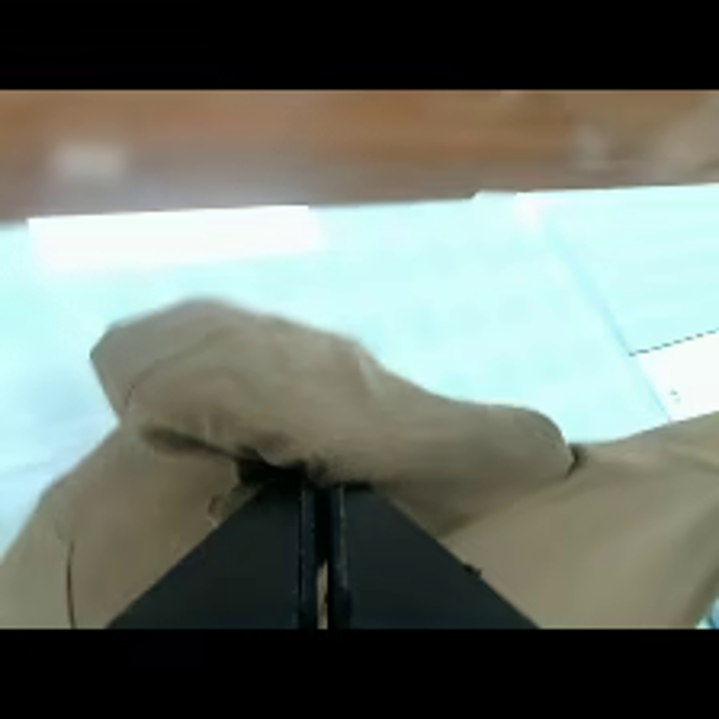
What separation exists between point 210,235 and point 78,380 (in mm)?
193

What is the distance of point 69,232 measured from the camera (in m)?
0.608

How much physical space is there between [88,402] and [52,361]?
0.040 metres

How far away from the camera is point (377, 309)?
2.424 feet

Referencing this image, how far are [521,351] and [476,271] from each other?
10.1 cm

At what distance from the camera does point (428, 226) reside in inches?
32.84

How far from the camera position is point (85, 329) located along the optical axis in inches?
22.74

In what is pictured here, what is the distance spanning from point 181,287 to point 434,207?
0.343 meters

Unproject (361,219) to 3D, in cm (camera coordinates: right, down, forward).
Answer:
(2.7, -15.5, 78.6)

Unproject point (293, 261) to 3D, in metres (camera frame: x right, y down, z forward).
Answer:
(-0.038, -0.102, 0.714)

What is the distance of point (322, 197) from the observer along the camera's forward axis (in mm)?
771

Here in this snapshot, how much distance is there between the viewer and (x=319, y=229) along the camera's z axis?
0.749m

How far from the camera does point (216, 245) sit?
0.677m

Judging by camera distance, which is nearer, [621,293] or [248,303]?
[248,303]

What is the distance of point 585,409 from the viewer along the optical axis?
81.6 centimetres

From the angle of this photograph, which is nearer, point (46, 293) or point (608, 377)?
point (46, 293)

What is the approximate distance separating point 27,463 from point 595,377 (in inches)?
23.70

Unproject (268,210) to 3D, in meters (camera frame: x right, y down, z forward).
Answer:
(-0.063, -0.152, 0.727)

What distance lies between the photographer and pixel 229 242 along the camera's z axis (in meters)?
0.686

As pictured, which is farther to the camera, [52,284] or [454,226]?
[454,226]

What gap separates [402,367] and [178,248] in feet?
0.751
